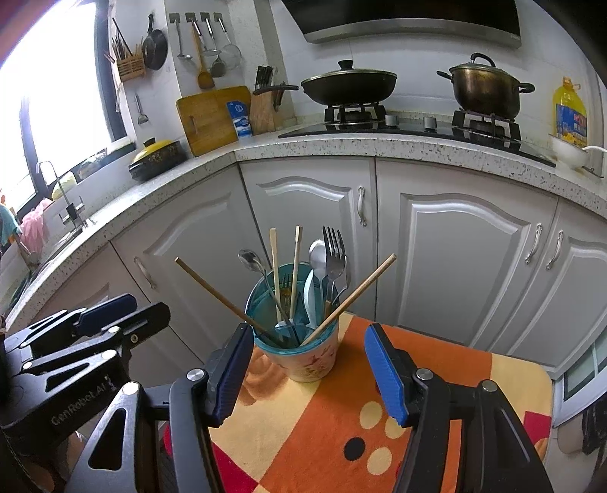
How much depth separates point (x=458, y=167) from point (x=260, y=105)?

47.0 cm

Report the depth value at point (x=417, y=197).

46.9 cm

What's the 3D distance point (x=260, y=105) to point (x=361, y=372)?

105.9 cm

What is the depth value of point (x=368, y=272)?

69.6 cm

